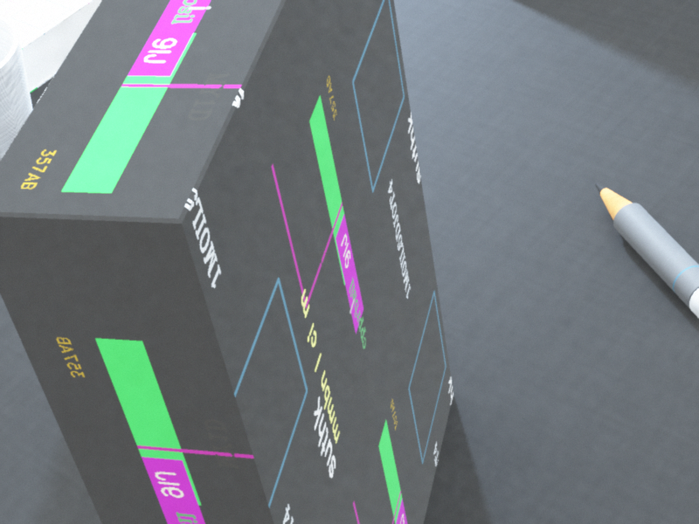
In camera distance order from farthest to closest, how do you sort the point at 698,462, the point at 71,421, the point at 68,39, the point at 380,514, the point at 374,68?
1. the point at 68,39
2. the point at 698,462
3. the point at 380,514
4. the point at 374,68
5. the point at 71,421

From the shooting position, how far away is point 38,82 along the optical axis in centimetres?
89.0

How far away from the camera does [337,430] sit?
1.492ft

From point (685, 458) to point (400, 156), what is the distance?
0.19 meters

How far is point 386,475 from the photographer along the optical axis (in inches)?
20.59

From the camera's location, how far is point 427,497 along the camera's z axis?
59.6 cm

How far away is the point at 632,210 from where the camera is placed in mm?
692

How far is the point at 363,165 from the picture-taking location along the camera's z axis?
47.1 centimetres

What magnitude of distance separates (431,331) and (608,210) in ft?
0.53

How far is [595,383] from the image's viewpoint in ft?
2.08

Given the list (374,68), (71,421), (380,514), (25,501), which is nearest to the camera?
(71,421)

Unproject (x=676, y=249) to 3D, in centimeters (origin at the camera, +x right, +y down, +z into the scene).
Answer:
(15.6, -0.6, 66.7)

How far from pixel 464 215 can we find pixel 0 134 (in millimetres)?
260

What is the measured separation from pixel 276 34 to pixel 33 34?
0.54m

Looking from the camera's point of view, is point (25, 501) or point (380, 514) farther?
point (25, 501)

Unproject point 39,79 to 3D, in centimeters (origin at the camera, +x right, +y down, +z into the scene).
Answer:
(-19.7, -11.6, 89.0)

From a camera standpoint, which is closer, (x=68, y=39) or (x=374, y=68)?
(x=374, y=68)

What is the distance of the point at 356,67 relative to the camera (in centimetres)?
45.8

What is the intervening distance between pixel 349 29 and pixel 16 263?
0.503ft

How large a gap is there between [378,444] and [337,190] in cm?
11.2

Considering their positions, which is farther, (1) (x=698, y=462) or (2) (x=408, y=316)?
(1) (x=698, y=462)

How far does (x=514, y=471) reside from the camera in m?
0.60

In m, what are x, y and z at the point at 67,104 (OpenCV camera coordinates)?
(-0.073, -0.041, 0.362)
